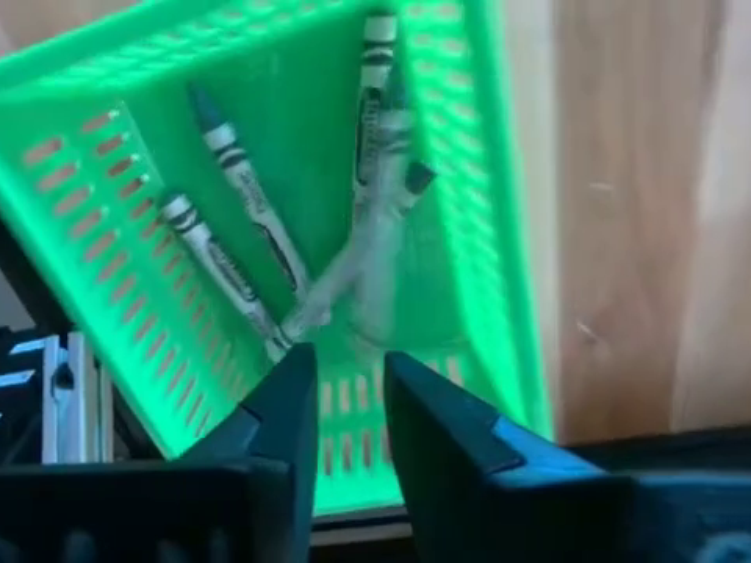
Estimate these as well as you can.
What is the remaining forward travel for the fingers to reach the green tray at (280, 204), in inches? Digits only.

3

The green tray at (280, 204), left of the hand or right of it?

left

